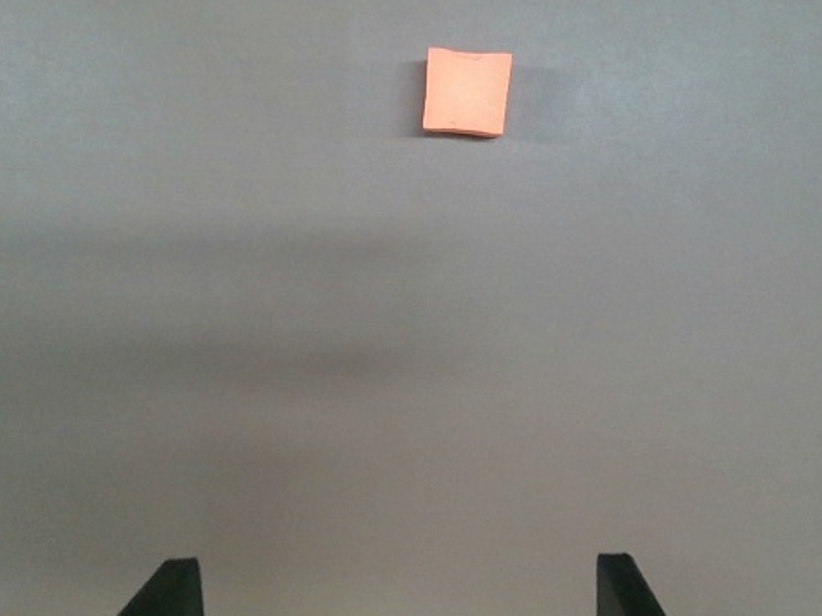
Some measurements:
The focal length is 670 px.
you're the gripper. is the orange block less than 30 cm from your fingertips? (yes/no) -> no
